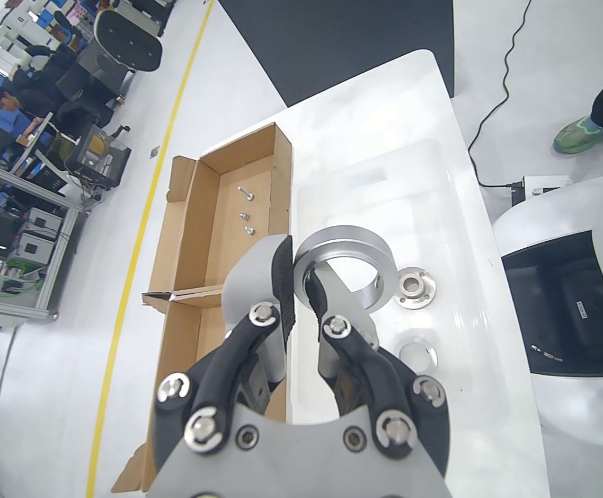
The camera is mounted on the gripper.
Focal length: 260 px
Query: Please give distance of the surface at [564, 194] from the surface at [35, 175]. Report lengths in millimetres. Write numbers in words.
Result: Three thousand nine hundred twenty-four millimetres.
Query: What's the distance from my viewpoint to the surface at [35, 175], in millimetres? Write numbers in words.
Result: Two thousand four hundred sixty millimetres.
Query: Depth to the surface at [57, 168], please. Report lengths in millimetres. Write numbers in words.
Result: Two thousand four hundred fifty-seven millimetres.
